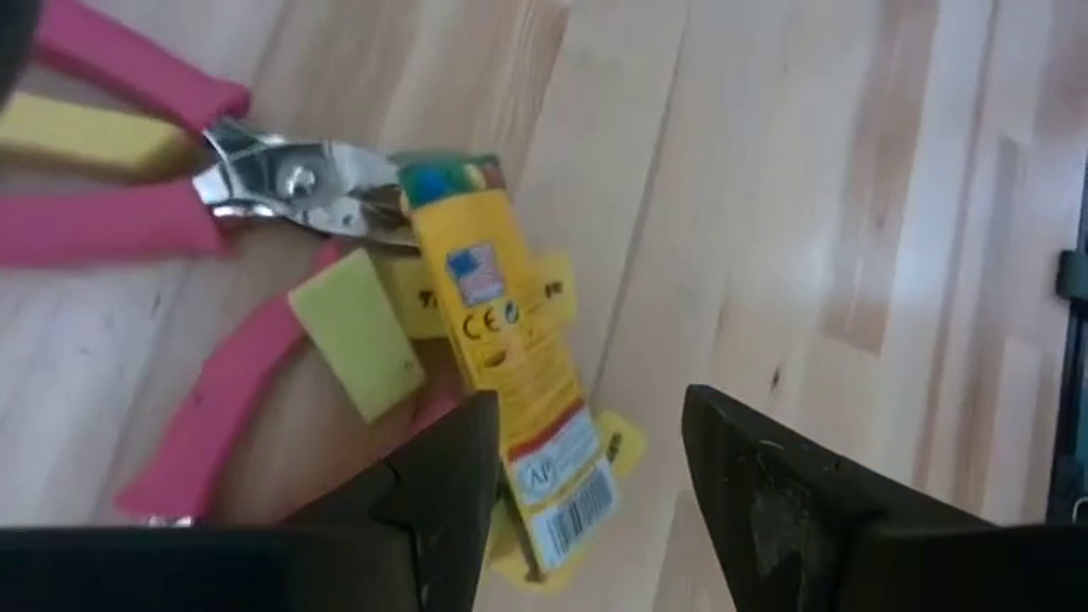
Checking: how far is the yellow crayon pack seen at (507, 340) from my camera right now? Give it in millimetres. No need to be exact. 139 mm
